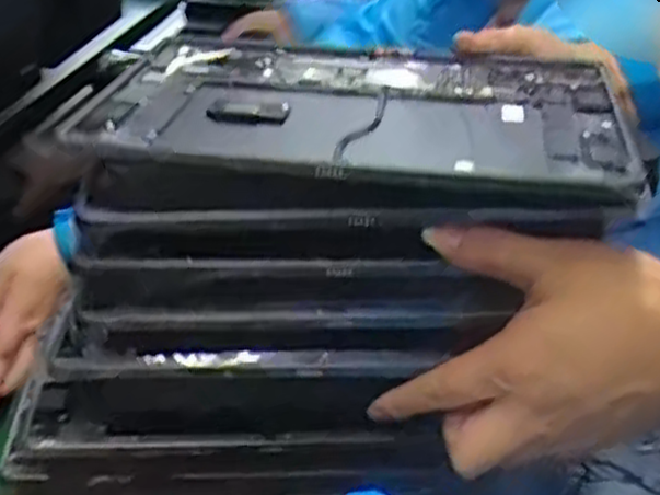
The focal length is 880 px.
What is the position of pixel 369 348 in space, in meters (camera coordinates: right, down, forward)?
(0.019, 0.049, 0.421)

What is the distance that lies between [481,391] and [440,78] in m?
0.18

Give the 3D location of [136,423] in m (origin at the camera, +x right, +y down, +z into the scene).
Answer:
(-0.102, 0.093, 0.459)

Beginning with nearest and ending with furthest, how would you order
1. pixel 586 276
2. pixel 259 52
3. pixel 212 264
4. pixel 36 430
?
pixel 586 276
pixel 212 264
pixel 36 430
pixel 259 52

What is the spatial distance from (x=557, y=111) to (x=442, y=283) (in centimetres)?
10.6

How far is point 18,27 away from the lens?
1135 mm

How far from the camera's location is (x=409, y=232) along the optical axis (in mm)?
391

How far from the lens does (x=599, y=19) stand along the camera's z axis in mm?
548

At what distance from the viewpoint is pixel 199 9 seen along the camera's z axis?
1894 mm

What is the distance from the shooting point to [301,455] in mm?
475

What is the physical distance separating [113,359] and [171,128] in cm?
11.5

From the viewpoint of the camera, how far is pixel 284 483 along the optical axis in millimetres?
489

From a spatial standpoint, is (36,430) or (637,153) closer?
(637,153)

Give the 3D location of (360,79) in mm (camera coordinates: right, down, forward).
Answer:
(16, -91, 475)

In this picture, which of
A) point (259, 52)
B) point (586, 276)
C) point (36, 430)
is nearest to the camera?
point (586, 276)

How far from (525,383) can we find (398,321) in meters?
0.06

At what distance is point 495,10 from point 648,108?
30.3cm

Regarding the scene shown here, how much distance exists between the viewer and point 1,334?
0.64m

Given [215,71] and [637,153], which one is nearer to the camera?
[637,153]

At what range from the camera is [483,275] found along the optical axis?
39.4cm

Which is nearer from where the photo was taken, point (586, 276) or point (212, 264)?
point (586, 276)

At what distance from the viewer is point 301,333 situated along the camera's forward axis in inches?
16.57

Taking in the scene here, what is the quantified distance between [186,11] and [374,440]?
5.270 feet
